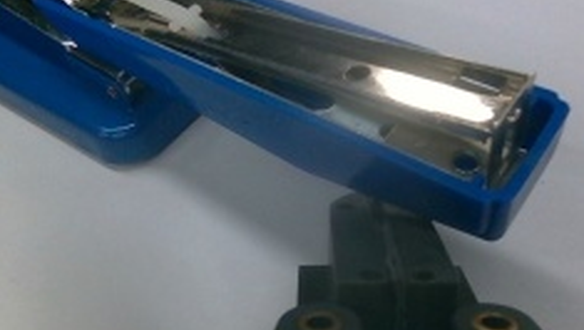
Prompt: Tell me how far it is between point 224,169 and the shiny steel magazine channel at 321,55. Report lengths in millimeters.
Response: Approximately 45 millimeters.

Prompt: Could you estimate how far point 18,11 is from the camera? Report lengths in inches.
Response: Approximately 6 inches.

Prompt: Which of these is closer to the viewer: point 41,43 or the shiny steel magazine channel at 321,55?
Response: The shiny steel magazine channel at 321,55.

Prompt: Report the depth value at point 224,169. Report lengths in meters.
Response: Approximately 0.13 meters.

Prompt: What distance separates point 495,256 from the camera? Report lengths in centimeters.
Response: Approximately 11 centimeters.

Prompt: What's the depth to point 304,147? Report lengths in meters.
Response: Approximately 0.10 meters.

